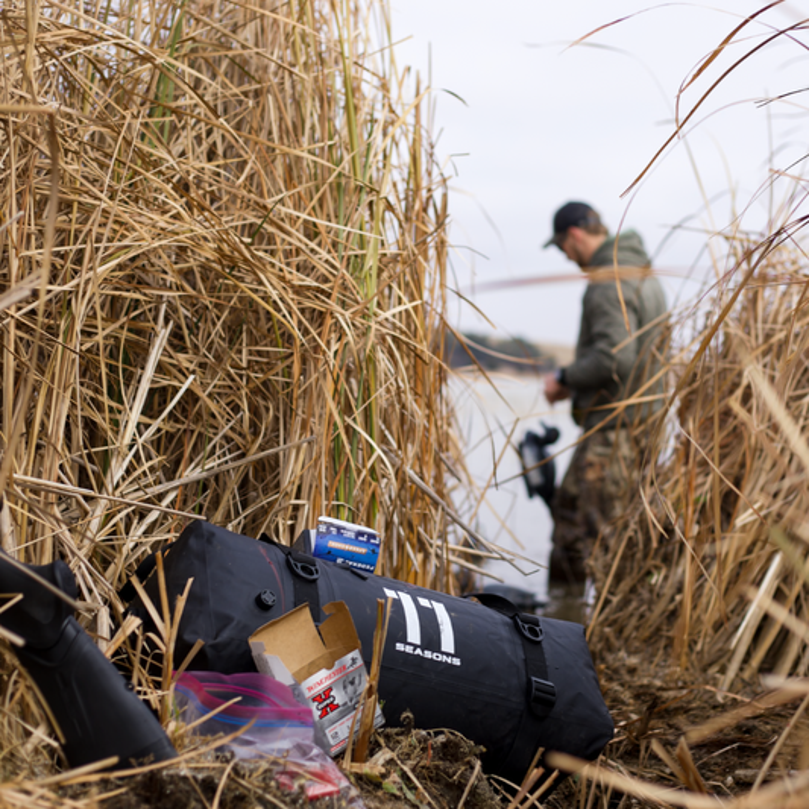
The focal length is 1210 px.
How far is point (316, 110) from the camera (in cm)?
210.5
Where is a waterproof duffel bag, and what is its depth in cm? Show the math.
Pixel: (422, 645)
Endpoints: (167, 563), (609, 718)
Size in pixels = sqrt((609 - 167)^2 + (718 - 563)^2) = 468 px
Physical size: about 64.7 cm
Distance from the camera = focal length * physical size / size in pixels = 1210 * 64.7 / 468 = 167.3 cm
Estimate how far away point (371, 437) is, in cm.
202.1
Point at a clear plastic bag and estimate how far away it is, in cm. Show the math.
Pixel: (263, 729)
Endpoints: (181, 674), (362, 802)
Size in pixels = sqrt((362 - 181)^2 + (802 - 674)^2) = 222 px
Physical size: about 26.6 cm
Distance from the camera = focal length * physical size / size in pixels = 1210 * 26.6 / 222 = 145.0 cm
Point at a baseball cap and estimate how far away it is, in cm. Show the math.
Pixel: (572, 219)
Endpoints: (544, 245), (592, 208)
Size in pixels = sqrt((592 - 544)^2 + (245 - 208)^2) = 61 px
Physical size: about 21.6 cm
Distance from the camera = focal length * physical size / size in pixels = 1210 * 21.6 / 61 = 428.5 cm
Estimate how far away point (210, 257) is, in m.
1.841
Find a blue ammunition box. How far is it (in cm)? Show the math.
Pixel: (343, 544)
Endpoints: (302, 535), (378, 553)
Size in pixels = sqrt((378 - 302)^2 + (553 - 535)^2) = 78 px
Physical size: about 11.4 cm
Distance from the camera = focal length * physical size / size in pixels = 1210 * 11.4 / 78 = 176.8 cm
